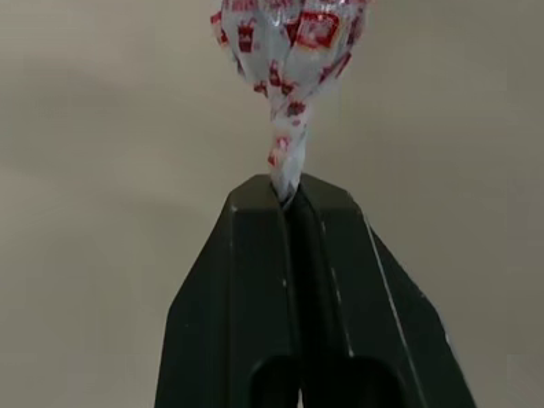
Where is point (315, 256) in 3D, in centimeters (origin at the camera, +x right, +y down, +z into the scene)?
(0.5, 0.7, 7.1)

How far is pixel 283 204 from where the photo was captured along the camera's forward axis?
8.8cm

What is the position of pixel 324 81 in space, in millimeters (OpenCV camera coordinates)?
(9, -21, 91)

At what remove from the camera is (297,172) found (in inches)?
3.58

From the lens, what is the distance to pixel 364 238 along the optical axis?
0.072 meters

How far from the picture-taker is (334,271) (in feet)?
0.219

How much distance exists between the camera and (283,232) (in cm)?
7.3

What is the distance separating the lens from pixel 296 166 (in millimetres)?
91

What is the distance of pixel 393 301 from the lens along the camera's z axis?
0.066 metres

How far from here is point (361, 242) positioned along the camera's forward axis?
0.233 feet

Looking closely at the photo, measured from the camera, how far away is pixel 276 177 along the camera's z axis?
9.1cm

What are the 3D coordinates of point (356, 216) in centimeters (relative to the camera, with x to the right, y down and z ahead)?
(1.2, 0.2, 7.6)
